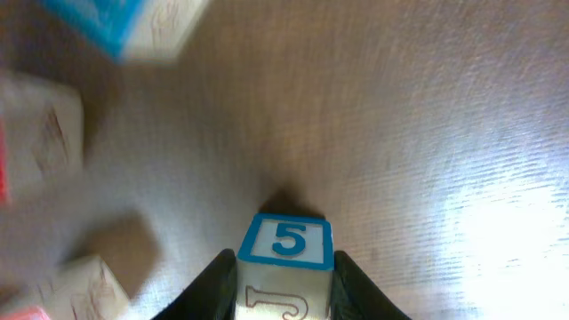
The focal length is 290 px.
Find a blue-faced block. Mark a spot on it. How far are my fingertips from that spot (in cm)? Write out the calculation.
Where the fingertips would meet: pixel (281, 265), depth ≈ 9.5 cm
Blue-faced block: pixel (285, 256), depth ≈ 8.6 cm
Forward = object depth - fingertip depth = 8.6 - 9.5 = -0.9 cm
Right of the fingertips ≈ 0.1 cm
Down from the fingertips ≈ -0.6 cm
Distance = √(forward² + right² + down²) = √((-0.9)² + 0.1² + (-0.6)²) = 1.1 cm
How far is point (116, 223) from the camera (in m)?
0.12
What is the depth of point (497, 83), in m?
0.09
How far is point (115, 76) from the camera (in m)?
0.10
